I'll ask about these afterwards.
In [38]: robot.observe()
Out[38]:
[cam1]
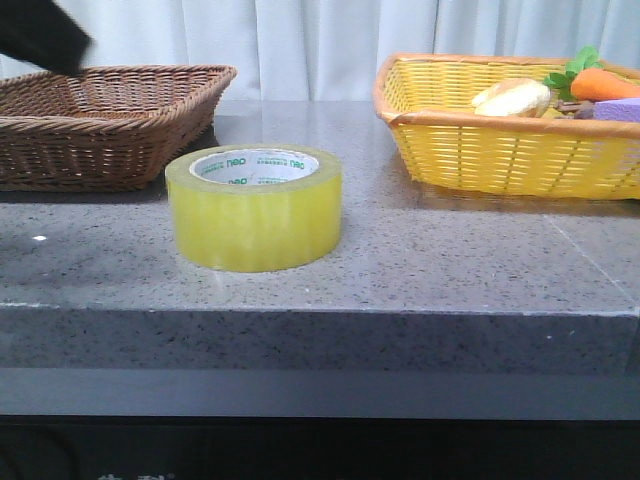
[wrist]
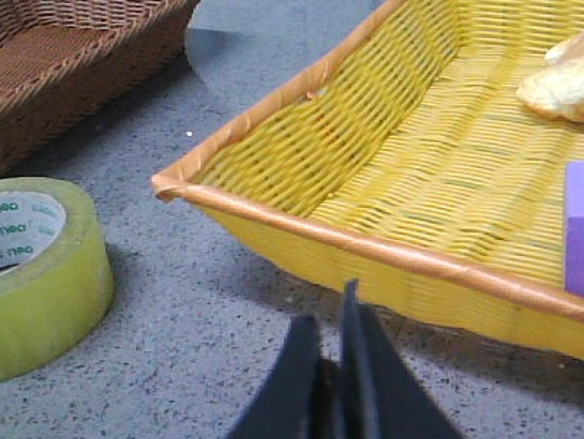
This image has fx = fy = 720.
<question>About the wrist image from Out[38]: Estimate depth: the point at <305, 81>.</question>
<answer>462 millimeters</answer>
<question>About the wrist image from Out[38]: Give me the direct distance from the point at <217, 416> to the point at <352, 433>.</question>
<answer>246 millimeters</answer>
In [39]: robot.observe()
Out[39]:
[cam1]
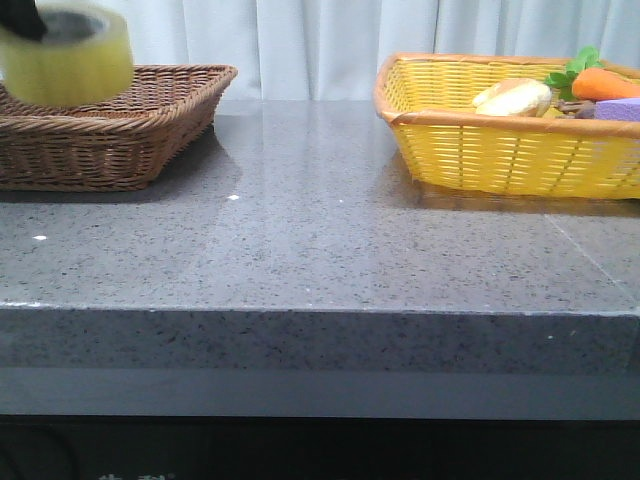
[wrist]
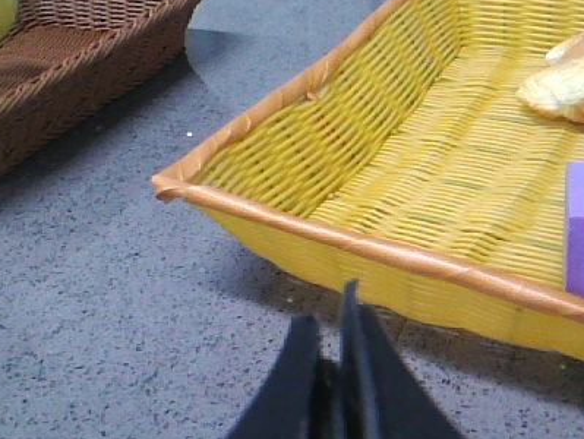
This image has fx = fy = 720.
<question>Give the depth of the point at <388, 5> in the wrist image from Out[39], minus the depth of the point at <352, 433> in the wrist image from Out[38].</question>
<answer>451 millimeters</answer>
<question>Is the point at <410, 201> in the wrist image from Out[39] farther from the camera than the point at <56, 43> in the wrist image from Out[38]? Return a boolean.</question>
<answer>false</answer>
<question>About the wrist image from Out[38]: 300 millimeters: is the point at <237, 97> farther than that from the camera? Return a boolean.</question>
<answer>true</answer>
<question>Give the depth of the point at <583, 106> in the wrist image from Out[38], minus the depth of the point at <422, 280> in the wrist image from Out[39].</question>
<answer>167 millimeters</answer>
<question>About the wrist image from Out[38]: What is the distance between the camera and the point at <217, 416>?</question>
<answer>327 millimeters</answer>
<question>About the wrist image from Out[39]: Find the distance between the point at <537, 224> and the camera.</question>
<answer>404 millimeters</answer>
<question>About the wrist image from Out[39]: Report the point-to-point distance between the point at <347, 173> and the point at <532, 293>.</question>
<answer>203 millimeters</answer>
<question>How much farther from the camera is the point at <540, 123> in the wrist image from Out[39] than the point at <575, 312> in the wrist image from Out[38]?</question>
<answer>228 millimeters</answer>
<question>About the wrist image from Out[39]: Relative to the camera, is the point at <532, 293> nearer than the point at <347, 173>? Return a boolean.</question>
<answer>true</answer>
